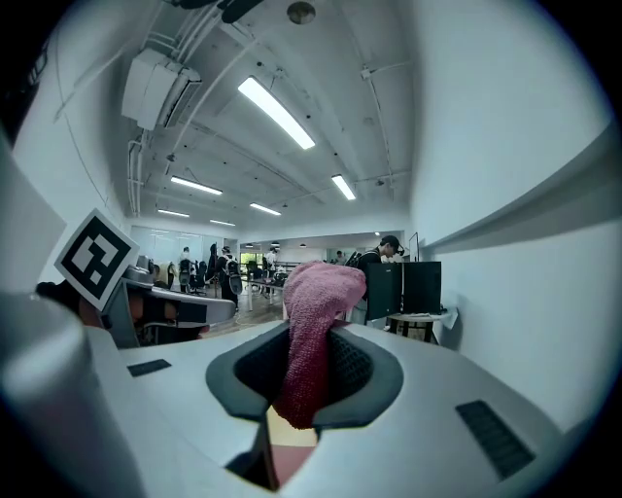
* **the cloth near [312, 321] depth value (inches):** 3.7
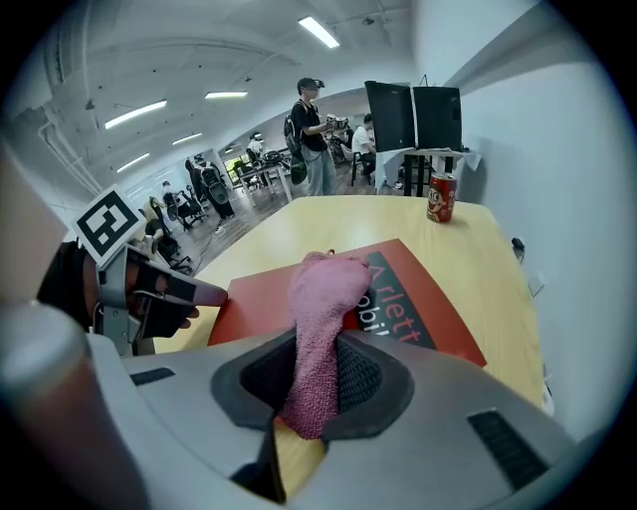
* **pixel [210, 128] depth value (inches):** 148.8
